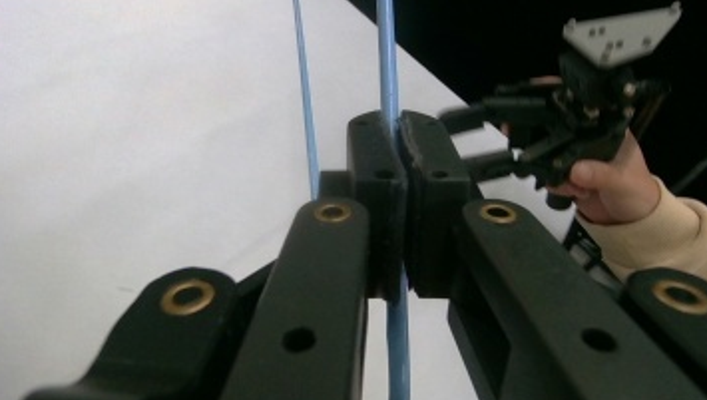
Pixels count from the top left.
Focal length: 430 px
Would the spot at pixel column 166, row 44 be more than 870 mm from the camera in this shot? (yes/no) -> no
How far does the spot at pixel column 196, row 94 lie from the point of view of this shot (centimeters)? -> 35.5 cm
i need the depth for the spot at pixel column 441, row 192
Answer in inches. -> 3.4 in
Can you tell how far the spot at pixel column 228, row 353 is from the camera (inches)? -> 2.4 in
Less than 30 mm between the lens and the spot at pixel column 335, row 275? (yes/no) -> no
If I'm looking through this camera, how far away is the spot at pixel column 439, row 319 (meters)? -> 0.332 m
